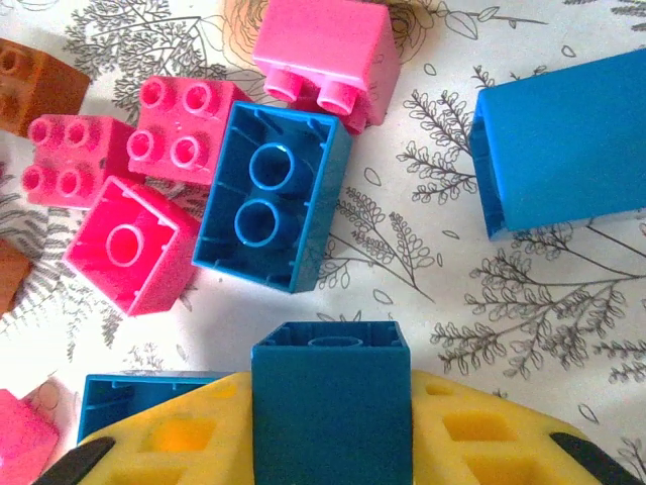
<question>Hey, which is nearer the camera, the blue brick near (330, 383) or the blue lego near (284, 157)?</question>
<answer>The blue brick sits closer.</answer>
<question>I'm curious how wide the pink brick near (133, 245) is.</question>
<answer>Just about 1.4 in.</answer>
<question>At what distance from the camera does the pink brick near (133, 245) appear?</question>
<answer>4.9 in from the camera.</answer>
